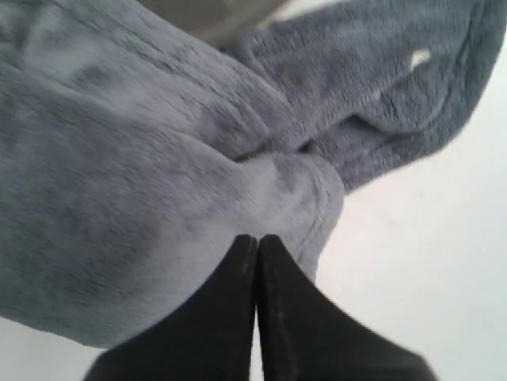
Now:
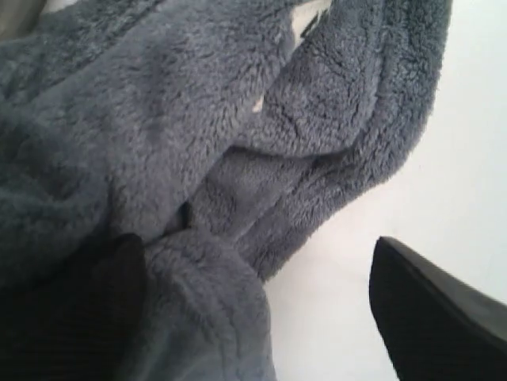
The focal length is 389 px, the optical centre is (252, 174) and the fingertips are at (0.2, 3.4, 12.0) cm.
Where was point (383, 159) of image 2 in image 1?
[435, 141]
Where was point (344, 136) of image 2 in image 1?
[419, 123]
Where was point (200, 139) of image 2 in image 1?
[347, 101]
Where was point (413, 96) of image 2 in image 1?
[461, 111]
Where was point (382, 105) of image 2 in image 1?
[444, 112]
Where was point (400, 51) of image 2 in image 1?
[459, 89]
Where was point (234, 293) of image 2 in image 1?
[333, 189]
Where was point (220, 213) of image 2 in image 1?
[329, 150]
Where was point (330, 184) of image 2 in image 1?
[394, 153]
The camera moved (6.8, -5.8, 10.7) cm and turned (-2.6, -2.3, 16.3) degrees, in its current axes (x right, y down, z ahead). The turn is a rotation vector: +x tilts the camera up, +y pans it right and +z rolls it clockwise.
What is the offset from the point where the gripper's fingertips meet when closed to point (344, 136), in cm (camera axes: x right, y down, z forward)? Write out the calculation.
Match in image 1: (419, 123)
Lens distortion: small
Corrected for the turn = (419, 123) rotated by (2.6, 2.3, -16.3) degrees = (415, 56)
Disparity in y = 56 - 136 = -80 px
Pixels from centre = 56 - 174 = -118 px
Depth = (focal length · move down - pixels from centre · move ahead) / disparity = (389 · (-5.8) - (-118) · 10.7) / (-80) = (-2256.2 - (-1262.6)) / (-80) = -993.6 / (-80) = 12.4 cm
Right of the camera = (x - centre x) · depth / focal length = (344 - 252) · 12.4 / 389 = 2.9 cm
Down from the camera = (y - centre y) · depth / focal length = (136 - 174) · 12.4 / 389 = -1.2 cm
Offset = (right, down, depth) - fingertips = (2.9, -1.2, 12.4) - (0.2, 3.4, 12.0) = (2.7, -4.6, 0.4) cm
Between the fingers? no
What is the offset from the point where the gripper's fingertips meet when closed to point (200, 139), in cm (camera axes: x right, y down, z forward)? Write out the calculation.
Match in image 1: (347, 101)
Lens distortion: small
Corrected for the turn = (347, 101) rotated by (2.6, 2.3, -16.3) degrees = (337, 55)
Disparity in x = 337 - 200 = 137 px
Pixels from centre = 337 - 252 = 85 px
Depth = (focal length · move right - pixels from centre · move ahead) / disparity = (389 · 6.8 - 85 · 10.7) / 137 = (2645.2 - 909.5) / 137 = 1735.7 / 137 = 12.7 cm
Right of the camera = (x - centre x) · depth / focal length = (200 - 252) · 12.7 / 389 = -1.7 cm
Down from the camera = (y - centre y) · depth / focal length = (139 - 174) · 12.7 / 389 = -1.1 cm
Offset = (right, down, depth) - fingertips = (-1.7, -1.1, 12.7) - (0.2, 3.4, 12.0) = (-1.9, -4.5, 0.7) cm
Between the fingers? no
